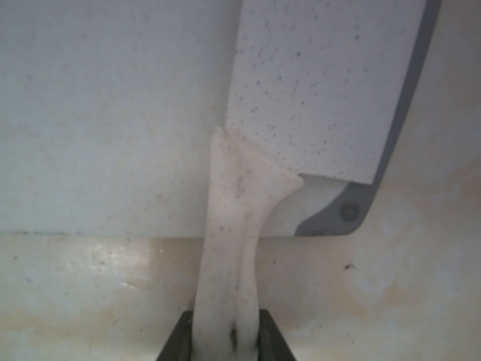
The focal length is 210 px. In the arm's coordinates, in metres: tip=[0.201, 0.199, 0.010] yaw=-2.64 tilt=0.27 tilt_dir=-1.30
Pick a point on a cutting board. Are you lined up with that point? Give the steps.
Cutting board: at (75, 127)
Where the gripper would land: (224, 307)
Error right in the image ≈ -0.050 m
Error up in the image ≈ 0.074 m
Image right, in the arm's axes = (cos(yaw), sin(yaw)) = (cos(-2.64), sin(-2.64)) = (-0.877, -0.481)
Image up, in the arm's axes = (-sin(yaw), cos(yaw)) = (0.481, -0.877)
Move = error right * image right + error up * image up = -0.050 * (-0.877, -0.481) + 0.074 * (0.481, -0.877) = (0.079, -0.041) m
Goal = tip + move = (0.201, 0.199) + (0.079, -0.041) = (0.280, 0.158) m
Length of the move = sqrt(0.079^2 + (-0.041)^2) = 0.089 m
Lined up (within 0.02 m)? 0.089 >= 0.02, so no
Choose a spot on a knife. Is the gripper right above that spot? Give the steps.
Knife: at (308, 96)
Where the gripper would land: (224, 307)
Error right in the image ≈ 0.027 m
Error up in the image ≈ 0.083 m
Image right, in the arm's axes = (cos(yaw), sin(yaw)) = (cos(-2.64), sin(-2.64)) = (-0.877, -0.481)
Image up, in the arm's axes = (-sin(yaw), cos(yaw)) = (0.481, -0.877)
Move = error right * image right + error up * image up = 0.027 * (-0.877, -0.481) + 0.083 * (0.481, -0.877) = (0.016, -0.086) m
Goal = tip + move = (0.201, 0.199) + (0.016, -0.086) = (0.217, 0.113) m
Length of the move = sqrt(0.016^2 + (-0.086)^2) = 0.087 m
Lined up (within 0.02 m)? 0.087 >= 0.02, so no
